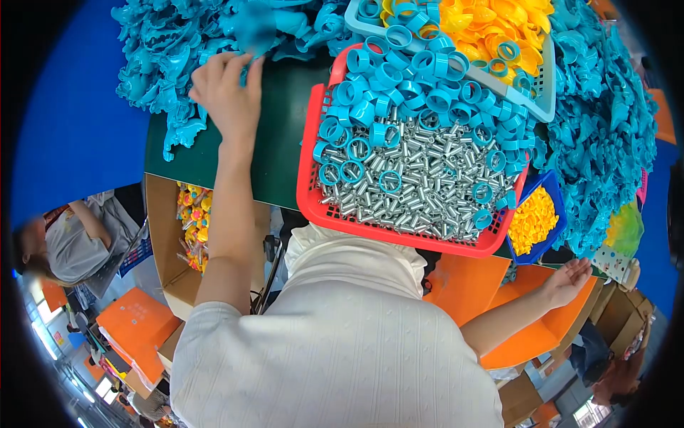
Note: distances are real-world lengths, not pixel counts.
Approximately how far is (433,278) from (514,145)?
1.873 feet

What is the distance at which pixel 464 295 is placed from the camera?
19.04 inches

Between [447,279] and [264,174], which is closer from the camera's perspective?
[264,174]

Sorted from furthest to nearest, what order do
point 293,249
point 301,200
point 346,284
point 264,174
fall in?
point 293,249 → point 264,174 → point 301,200 → point 346,284

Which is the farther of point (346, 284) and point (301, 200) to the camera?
point (301, 200)

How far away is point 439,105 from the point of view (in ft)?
0.651

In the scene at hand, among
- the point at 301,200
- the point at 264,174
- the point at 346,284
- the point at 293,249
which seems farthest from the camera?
the point at 293,249

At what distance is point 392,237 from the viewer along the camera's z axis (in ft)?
0.885

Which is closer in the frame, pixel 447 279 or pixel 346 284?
pixel 346 284

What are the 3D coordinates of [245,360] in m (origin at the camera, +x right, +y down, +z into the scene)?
(-0.083, 0.116, 0.133)

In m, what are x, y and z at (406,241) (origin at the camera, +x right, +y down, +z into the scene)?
(0.072, 0.032, 0.269)

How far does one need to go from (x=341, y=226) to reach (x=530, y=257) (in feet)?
1.106

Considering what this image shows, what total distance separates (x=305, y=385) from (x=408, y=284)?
0.820 feet

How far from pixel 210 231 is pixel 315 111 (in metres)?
0.213

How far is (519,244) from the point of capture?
294 millimetres

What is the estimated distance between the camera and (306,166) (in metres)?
0.241

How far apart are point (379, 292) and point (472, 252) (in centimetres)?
14.5

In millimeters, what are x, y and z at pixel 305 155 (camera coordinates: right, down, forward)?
(-49, -66, 235)

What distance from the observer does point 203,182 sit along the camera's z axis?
12.39 inches

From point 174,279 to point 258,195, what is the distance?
86.5 cm

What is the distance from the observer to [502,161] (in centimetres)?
21.8

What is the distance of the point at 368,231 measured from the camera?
10.55 inches

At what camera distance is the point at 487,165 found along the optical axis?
229 millimetres
